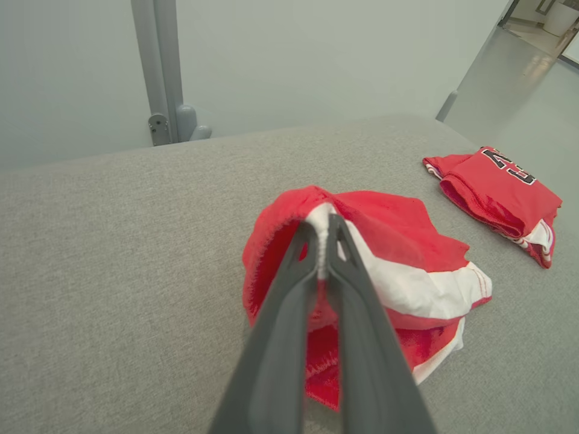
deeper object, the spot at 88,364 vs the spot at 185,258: spot at 185,258
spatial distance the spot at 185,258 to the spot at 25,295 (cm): 11.6
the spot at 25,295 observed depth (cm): 23.0
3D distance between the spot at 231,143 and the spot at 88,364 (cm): 29.3
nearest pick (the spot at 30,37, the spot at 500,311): spot at 500,311
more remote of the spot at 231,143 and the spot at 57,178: spot at 231,143
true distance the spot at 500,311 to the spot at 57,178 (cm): 48.9
